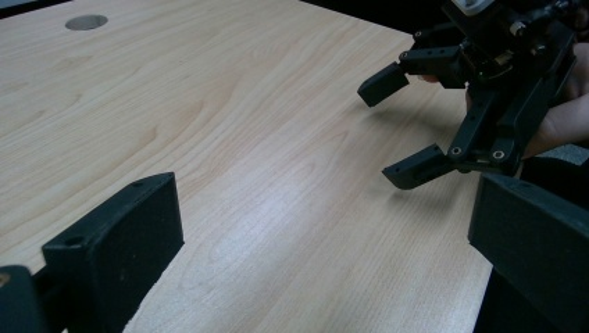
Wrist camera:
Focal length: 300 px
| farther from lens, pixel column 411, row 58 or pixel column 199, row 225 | pixel column 411, row 58 |
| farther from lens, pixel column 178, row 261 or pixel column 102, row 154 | pixel column 102, row 154 |
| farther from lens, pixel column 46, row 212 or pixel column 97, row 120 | pixel column 97, row 120 |
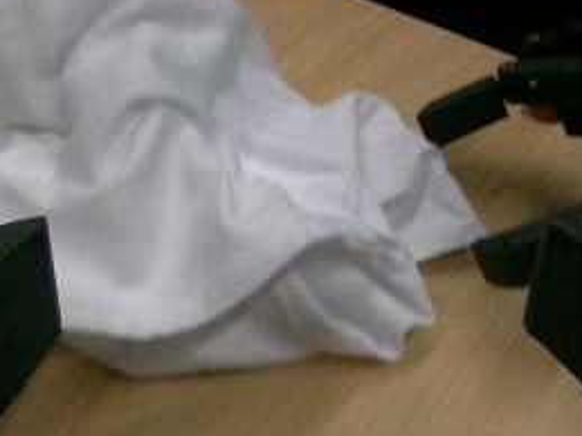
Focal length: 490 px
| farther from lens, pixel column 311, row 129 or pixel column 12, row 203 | pixel column 311, row 129 |
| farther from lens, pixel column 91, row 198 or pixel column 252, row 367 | pixel column 252, row 367 |
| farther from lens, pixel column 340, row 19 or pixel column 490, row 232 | pixel column 340, row 19 |
